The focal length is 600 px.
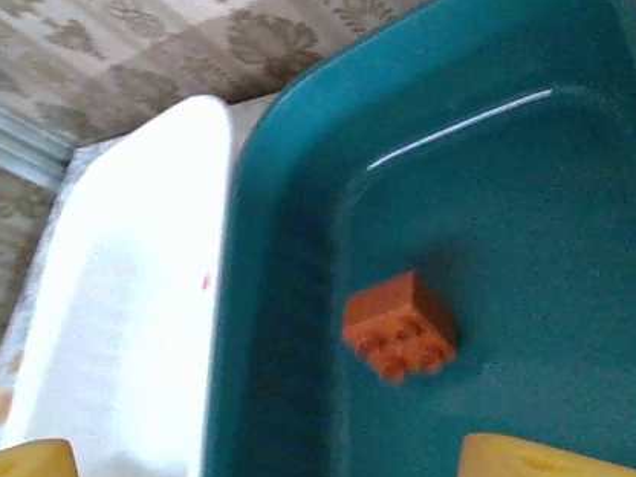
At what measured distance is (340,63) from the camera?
0.256 metres

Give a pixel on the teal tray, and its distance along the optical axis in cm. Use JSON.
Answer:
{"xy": [502, 86], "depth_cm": 25.6}

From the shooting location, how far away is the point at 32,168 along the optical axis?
2.014 feet

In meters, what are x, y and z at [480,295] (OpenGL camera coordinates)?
(0.064, -0.023, -0.243)

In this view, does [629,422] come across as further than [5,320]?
No

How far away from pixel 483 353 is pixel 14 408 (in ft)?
0.828

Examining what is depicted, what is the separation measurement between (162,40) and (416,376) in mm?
282

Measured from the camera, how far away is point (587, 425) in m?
0.201

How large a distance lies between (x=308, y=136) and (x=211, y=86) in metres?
0.187

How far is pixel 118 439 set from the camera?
1.138ft

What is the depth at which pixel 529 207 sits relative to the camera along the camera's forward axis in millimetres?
244

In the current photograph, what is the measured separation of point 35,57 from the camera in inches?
17.99

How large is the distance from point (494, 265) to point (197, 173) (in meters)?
0.199

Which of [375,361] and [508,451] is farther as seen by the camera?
[375,361]

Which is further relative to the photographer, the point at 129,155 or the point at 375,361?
the point at 129,155

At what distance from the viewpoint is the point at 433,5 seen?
0.228 m

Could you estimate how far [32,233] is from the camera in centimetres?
62.1

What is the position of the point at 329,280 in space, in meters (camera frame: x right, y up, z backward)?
(0.005, -0.020, -0.285)
